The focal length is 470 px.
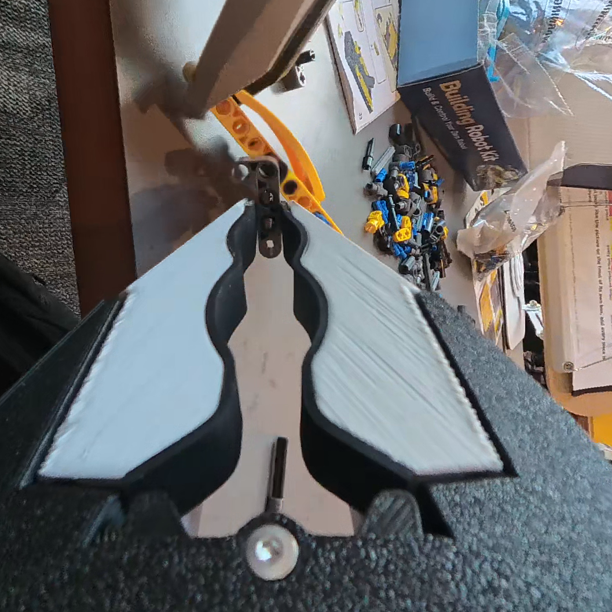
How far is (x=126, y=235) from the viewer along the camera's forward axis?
0.138m

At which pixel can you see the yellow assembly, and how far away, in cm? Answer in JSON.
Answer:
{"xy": [260, 143], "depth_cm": 14.8}

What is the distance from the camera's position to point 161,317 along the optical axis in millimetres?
89

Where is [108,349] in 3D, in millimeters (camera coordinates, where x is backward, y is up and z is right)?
(-82, -7, -36)

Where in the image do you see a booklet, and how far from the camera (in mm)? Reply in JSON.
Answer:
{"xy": [368, 35], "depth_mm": 281}

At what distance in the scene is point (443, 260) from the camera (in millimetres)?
398

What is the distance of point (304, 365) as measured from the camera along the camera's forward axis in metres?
0.084

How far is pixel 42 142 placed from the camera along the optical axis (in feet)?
2.492

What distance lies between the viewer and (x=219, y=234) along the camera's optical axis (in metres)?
0.113

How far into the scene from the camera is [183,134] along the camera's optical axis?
153 mm

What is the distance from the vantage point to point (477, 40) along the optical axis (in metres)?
0.292

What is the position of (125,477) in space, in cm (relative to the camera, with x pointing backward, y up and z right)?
(-6.4, -2.2, -2.5)
